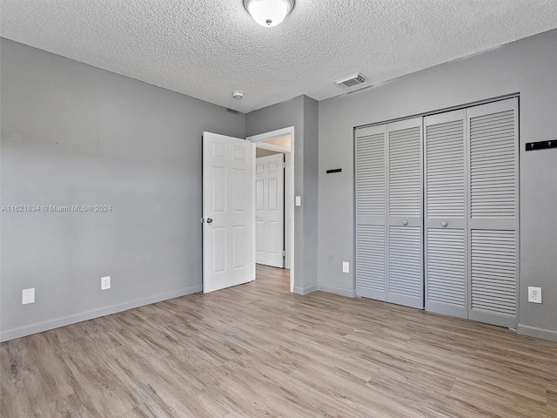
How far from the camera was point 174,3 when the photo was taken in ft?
6.90

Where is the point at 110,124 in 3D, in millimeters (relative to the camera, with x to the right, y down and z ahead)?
(-1751, -873, 3139)

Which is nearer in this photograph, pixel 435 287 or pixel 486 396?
pixel 486 396

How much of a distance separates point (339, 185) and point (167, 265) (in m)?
2.33

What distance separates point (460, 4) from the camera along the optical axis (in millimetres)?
2121

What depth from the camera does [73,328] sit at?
8.99ft

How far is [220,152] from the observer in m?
4.01

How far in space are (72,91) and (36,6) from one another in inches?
34.1

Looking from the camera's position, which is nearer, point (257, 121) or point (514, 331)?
point (514, 331)

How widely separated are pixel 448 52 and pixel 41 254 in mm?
4111

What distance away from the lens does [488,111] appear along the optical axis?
2.79 metres

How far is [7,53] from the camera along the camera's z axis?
2.52 meters

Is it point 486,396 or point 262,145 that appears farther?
point 262,145

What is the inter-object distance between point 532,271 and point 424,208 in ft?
3.38

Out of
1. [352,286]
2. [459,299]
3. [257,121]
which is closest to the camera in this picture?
[459,299]

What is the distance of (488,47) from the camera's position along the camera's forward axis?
106 inches

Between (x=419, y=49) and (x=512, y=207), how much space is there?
163 cm

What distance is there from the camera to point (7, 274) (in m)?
2.51

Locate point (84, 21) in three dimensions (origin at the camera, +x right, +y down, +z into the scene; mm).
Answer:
(-1471, -1424, 2293)

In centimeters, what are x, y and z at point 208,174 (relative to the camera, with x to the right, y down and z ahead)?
(-90, -44, 387)

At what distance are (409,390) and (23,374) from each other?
8.15 ft

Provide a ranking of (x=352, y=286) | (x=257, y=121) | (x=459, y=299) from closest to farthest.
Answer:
(x=459, y=299), (x=352, y=286), (x=257, y=121)

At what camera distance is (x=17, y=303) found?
8.39 feet
